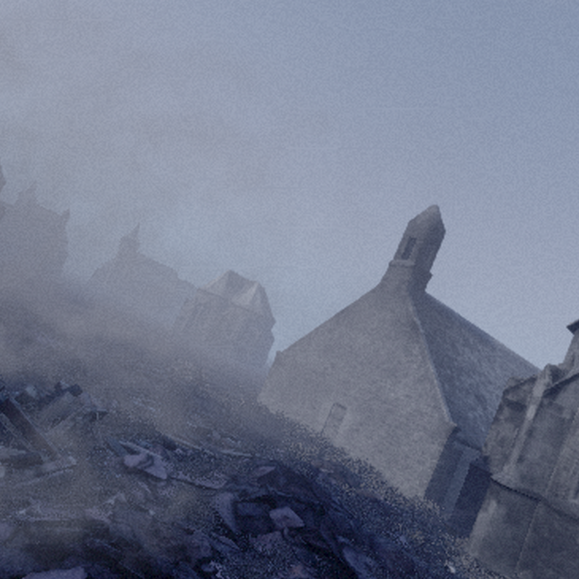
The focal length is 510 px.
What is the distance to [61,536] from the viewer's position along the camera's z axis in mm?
4670

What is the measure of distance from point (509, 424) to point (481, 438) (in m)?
5.65

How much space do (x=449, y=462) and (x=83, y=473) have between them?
48.2 ft

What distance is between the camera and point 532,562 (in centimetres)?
1129

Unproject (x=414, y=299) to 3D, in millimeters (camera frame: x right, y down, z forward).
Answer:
(6232, 599, 24518)

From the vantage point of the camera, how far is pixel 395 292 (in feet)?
80.6

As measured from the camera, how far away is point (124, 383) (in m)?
18.5

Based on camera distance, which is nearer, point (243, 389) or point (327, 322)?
point (327, 322)

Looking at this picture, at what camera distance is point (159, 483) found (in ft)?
29.4

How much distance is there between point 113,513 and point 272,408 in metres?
22.1

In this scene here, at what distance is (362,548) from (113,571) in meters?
5.74

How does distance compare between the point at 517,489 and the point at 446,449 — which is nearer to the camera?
the point at 517,489

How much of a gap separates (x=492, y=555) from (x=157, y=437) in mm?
8628

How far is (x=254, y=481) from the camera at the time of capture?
1112 cm

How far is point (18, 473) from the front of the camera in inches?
265

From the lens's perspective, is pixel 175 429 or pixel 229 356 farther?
pixel 229 356

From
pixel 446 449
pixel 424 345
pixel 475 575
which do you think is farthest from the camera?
pixel 424 345

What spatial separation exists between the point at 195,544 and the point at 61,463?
2.24 metres

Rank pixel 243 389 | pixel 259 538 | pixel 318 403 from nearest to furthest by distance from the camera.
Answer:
pixel 259 538 < pixel 318 403 < pixel 243 389

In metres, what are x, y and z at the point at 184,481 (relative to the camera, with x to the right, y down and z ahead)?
(-1.89, 3.58, 9.23)

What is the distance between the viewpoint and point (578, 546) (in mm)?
10717

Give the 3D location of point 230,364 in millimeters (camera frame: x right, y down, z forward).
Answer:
(-6610, 9085, 59522)

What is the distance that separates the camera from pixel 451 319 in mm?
26428
